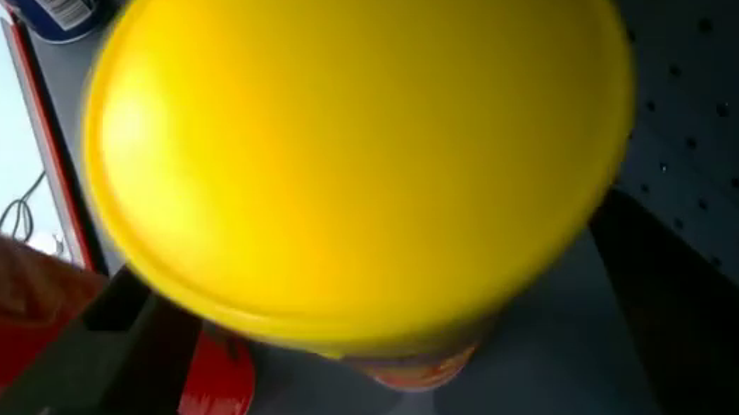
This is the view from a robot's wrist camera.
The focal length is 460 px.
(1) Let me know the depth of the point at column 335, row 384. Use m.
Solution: Looks like 0.243 m.
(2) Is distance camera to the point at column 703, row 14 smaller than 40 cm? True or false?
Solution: true
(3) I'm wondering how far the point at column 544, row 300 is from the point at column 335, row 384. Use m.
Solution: About 0.119 m apart.
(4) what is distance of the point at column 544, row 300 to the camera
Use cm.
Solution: It's about 25.0 cm away.
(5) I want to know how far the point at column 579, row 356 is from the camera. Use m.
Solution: 0.236 m from the camera.
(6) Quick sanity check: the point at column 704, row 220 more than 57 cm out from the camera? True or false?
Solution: false
